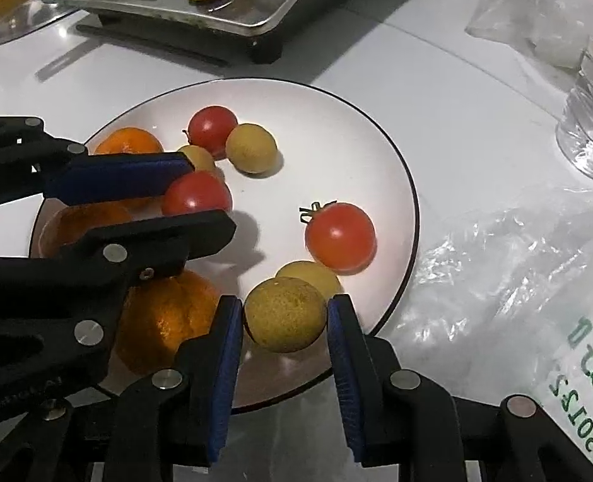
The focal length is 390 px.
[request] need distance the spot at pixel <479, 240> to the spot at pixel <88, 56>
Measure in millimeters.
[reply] Around 367 millimeters
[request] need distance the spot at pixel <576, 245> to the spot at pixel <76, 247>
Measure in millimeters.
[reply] Around 214 millimeters
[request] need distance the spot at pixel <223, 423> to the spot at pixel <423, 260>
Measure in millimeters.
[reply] Around 120 millimeters
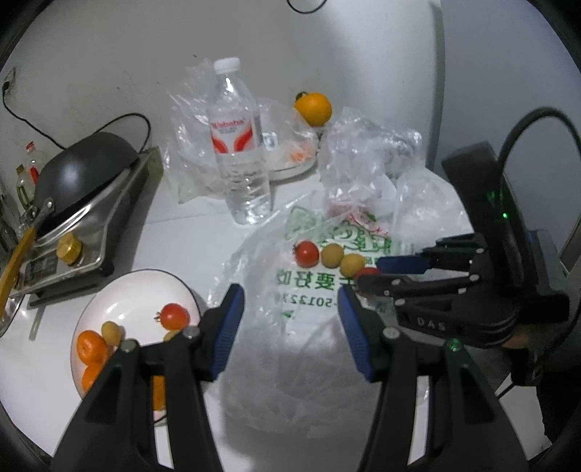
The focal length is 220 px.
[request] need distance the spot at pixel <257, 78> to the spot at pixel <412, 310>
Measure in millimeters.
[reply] Around 605 millimeters
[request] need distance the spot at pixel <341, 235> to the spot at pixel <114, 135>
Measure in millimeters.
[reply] Around 515 millimeters
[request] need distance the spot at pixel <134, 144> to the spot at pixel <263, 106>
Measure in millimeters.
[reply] Around 409 millimeters
